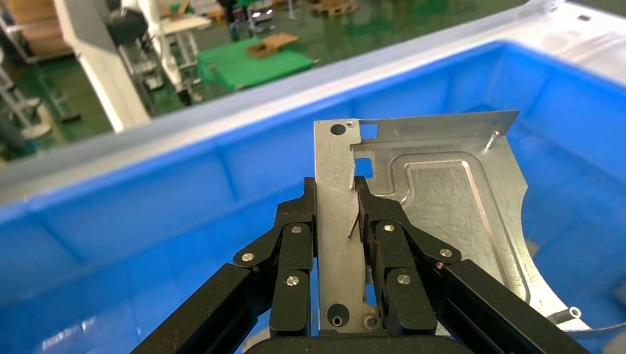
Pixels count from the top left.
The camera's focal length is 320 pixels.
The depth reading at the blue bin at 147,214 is 10.1 inches.
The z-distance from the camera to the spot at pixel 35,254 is 9.2 inches.
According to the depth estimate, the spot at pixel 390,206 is 5.4 inches from the camera.
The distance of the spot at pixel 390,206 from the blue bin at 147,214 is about 8.1 inches.
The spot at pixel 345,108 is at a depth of 10.9 inches.
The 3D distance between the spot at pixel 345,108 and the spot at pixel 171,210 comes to 6.7 inches.
